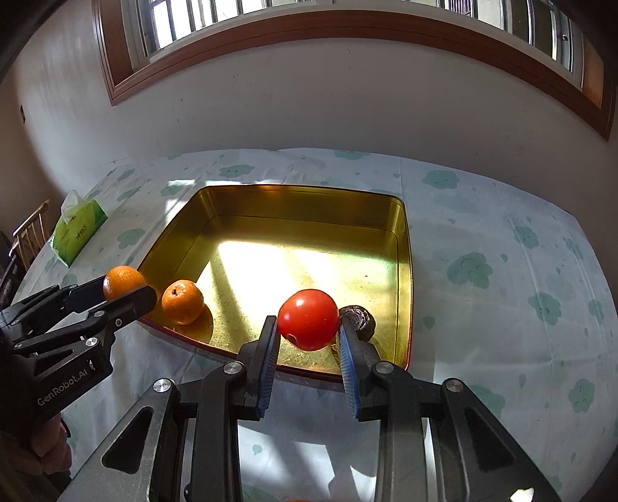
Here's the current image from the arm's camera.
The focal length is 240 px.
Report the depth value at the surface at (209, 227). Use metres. 0.285 metres
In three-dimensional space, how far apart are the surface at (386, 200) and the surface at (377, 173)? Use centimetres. 14.2 centimetres
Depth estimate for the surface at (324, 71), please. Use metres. 0.375 metres
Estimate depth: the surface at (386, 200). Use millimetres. 221 millimetres
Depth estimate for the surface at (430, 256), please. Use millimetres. 230 millimetres
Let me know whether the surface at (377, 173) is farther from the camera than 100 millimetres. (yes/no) yes
